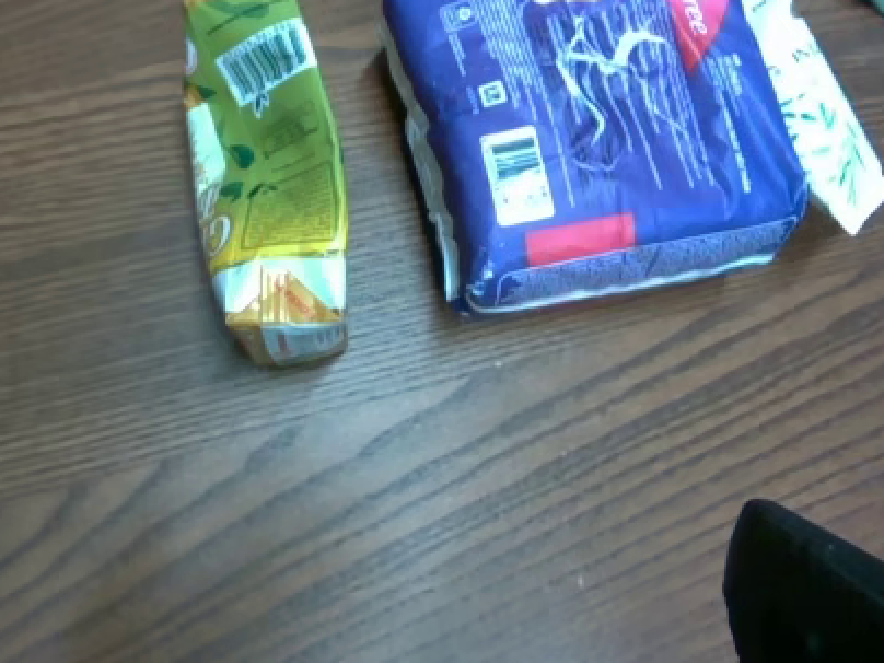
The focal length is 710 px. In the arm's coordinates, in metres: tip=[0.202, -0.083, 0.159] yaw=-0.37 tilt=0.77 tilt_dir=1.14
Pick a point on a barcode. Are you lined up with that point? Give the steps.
Barcode: at (274, 55)
Spot straight below the gripper: (308, 523)
Offset right in the image ≈ -0.016 m
Offset up in the image ≈ 0.152 m
Image right, in the arm's axes = (cos(yaw), sin(yaw)) = (cos(-0.37), sin(-0.37)) = (0.932, -0.362)
Image up, in the arm's axes = (-sin(yaw), cos(yaw)) = (0.362, 0.932)
Move = offset right * image right + offset up * image up = -0.016 * (0.932, -0.362) + 0.152 * (0.362, 0.932) = (0.040, 0.147) m
Target = tip + move = (0.202, -0.083) + (0.040, 0.147) = (0.242, 0.064) m
Length of the move = sqrt(0.040^2 + 0.147^2) = 0.152 m
Lined up (within 0.02 m)? 0.152 >= 0.02, so no
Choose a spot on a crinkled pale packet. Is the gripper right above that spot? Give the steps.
Crinkled pale packet: at (847, 180)
Spot straight below the gripper: (308, 523)
Offset right in the image ≈ 0.201 m
Offset up in the image ≈ 0.124 m
Image right, in the arm's axes = (cos(yaw), sin(yaw)) = (cos(-0.37), sin(-0.37)) = (0.932, -0.362)
Image up, in the arm's axes = (-sin(yaw), cos(yaw)) = (0.362, 0.932)
Move = offset right * image right + offset up * image up = 0.201 * (0.932, -0.362) + 0.124 * (0.362, 0.932) = (0.232, 0.043) m
Target = tip + move = (0.202, -0.083) + (0.232, 0.043) = (0.434, -0.040) m
Length of the move = sqrt(0.232^2 + 0.043^2) = 0.236 m
Lined up (within 0.02 m)? 0.236 >= 0.02, so no
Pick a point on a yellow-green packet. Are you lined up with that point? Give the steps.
Yellow-green packet: at (263, 134)
Spot straight below the gripper: (308, 523)
Offset right in the image ≈ -0.019 m
Offset up in the image ≈ 0.130 m
Image right, in the arm's axes = (cos(yaw), sin(yaw)) = (cos(-0.37), sin(-0.37)) = (0.932, -0.362)
Image up, in the arm's axes = (-sin(yaw), cos(yaw)) = (0.362, 0.932)
Move = offset right * image right + offset up * image up = -0.019 * (0.932, -0.362) + 0.130 * (0.362, 0.932) = (0.029, 0.128) m
Target = tip + move = (0.202, -0.083) + (0.029, 0.128) = (0.231, 0.045) m
Length of the move = sqrt(0.029^2 + 0.128^2) = 0.131 m
Lined up (within 0.02 m)? 0.131 >= 0.02, so no
